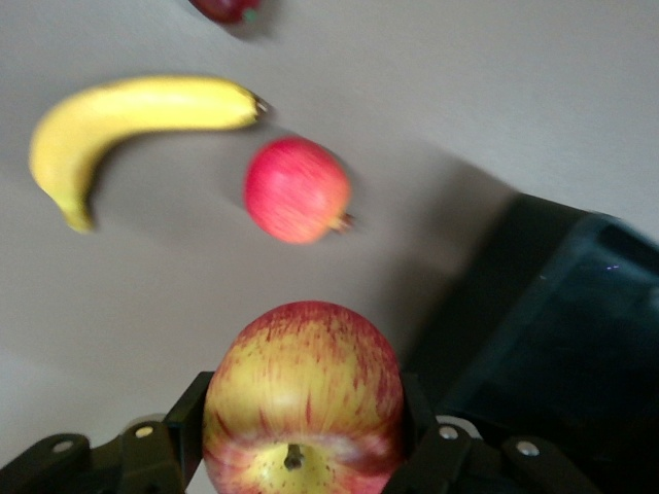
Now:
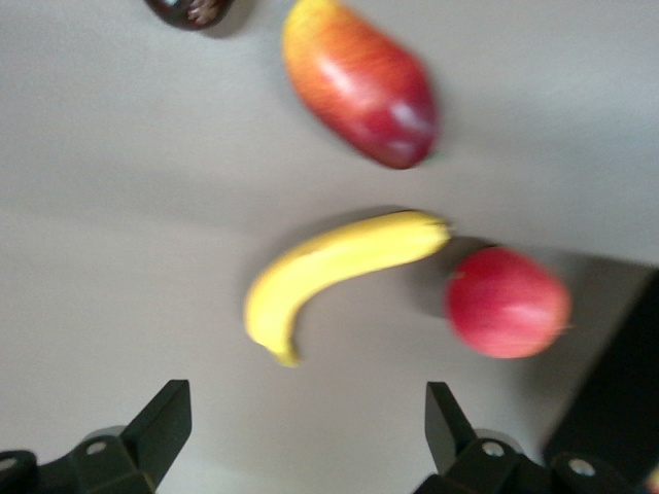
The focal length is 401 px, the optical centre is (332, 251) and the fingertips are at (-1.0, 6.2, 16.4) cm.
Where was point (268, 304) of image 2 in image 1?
[58, 142]
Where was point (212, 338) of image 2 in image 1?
out of view
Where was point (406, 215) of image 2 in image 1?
[220, 79]
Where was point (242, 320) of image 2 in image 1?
[28, 158]
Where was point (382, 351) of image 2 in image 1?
[181, 233]
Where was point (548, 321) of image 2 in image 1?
[325, 203]
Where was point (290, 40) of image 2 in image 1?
out of view
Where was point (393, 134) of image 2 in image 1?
out of view
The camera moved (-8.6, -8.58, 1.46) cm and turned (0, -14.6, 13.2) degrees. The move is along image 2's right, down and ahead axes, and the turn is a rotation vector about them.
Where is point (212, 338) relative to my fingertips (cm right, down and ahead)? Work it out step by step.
In image 1: out of view, so can't triangulate
Depth by eye ~ 37.8 cm
Right of the camera = (x - centre x) * depth / focal length = (212 - 332) * 37.8 / 401 = -11.3 cm
Down from the camera = (y - centre y) * depth / focal length = (338 - 251) * 37.8 / 401 = 8.2 cm
From the fingertips = (right, down, depth) - fingertips = (-11.3, 8.2, 37.8) - (-1.0, 6.2, 16.4) = (-10.3, 2.0, 21.4) cm
Is that point where the fingertips would close? no
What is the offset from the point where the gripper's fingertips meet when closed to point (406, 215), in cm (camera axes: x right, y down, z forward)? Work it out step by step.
In image 1: (220, 79)
Lens distortion: small
Without the rotation = (220, 79) rotated by (0, 14.6, -13.2) degrees = (290, 105)
Parallax in x = 290 - 406 = -116 px
Pixels from centre = 290 - 332 = -42 px
Depth = (focal length * move right - pixels from centre * move ahead) / parallax = (401 * (-8.6) - (-42) * 1.46) / (-116) = (-3448.6 - (-61.32)) / (-116) = -3387.28 / (-116) = 29.2 cm
Right of the camera = (x - centre x) * depth / focal length = (406 - 332) * 29.2 / 401 = 5.4 cm
Down from the camera = (y - centre y) * depth / focal length = (215 - 251) * 29.2 / 401 = -2.6 cm
From the fingertips = (right, down, depth) - fingertips = (5.4, -2.6, 29.2) - (-1.0, 6.2, 16.4) = (6.4, -8.8, 12.8) cm
Is that point where the fingertips would close? no
